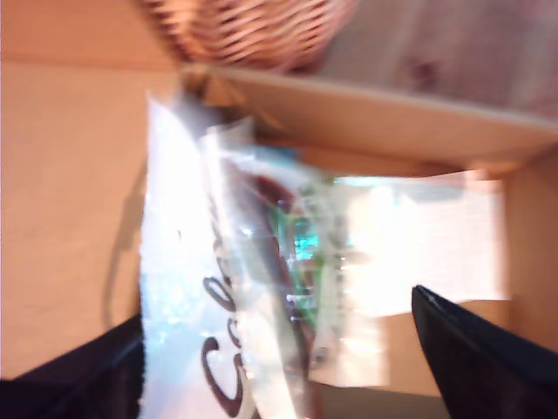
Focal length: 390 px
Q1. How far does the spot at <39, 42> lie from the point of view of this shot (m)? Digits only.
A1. 0.25

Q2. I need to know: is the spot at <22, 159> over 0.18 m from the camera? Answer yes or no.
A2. Yes

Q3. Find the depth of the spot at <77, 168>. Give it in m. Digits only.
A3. 0.24

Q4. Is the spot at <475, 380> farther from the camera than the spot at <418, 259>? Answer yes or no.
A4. No

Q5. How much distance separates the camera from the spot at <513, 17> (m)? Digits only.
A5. 0.30

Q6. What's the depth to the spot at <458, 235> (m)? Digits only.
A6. 0.26

